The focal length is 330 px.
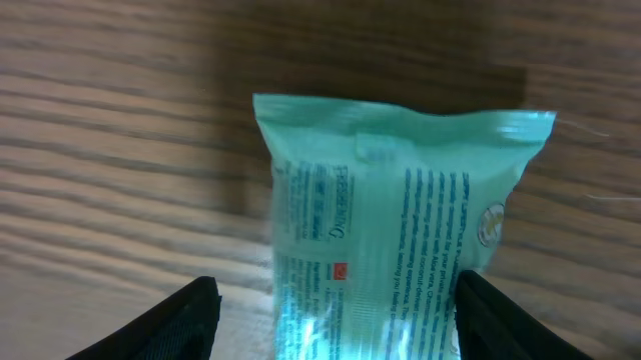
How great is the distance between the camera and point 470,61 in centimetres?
10.8

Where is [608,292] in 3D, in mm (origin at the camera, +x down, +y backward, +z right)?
(42, -122, 108)

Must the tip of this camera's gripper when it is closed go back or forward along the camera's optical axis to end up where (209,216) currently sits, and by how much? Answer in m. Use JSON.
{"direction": "forward", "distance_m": 0.033}

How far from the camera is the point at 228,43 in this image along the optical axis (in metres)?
0.113

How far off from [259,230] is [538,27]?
0.391 feet

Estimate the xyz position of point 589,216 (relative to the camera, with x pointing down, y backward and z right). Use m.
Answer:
(0.013, -0.116, 0.096)

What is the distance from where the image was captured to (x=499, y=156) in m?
0.090

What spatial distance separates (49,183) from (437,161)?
0.148m

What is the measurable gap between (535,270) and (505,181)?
5.6 cm

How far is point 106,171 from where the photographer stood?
0.127 metres

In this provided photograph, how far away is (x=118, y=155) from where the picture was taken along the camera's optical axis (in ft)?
0.411

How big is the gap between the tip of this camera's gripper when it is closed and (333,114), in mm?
53

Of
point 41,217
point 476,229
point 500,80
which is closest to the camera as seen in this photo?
point 476,229

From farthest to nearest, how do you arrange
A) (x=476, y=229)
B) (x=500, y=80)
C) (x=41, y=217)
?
(x=41, y=217)
(x=500, y=80)
(x=476, y=229)

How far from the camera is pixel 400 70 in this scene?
0.361 feet

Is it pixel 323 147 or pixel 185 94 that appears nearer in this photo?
pixel 323 147

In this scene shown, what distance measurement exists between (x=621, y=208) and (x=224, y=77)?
0.488 ft

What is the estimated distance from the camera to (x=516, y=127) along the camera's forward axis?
0.093 m

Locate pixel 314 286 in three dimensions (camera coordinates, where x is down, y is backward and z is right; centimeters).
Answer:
(3.1, -9.6, -0.2)

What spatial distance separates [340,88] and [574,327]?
13.0cm

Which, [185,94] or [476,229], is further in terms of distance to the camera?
[185,94]

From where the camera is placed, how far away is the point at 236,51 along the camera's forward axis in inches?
4.45

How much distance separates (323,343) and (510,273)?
0.077 metres

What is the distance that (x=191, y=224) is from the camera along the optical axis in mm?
129

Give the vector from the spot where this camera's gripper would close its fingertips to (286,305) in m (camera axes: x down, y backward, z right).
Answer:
(0.005, -0.006, -0.010)

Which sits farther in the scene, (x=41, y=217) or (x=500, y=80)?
(x=41, y=217)

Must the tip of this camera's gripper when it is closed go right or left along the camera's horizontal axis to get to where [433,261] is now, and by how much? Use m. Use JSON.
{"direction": "right", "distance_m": 0.031}
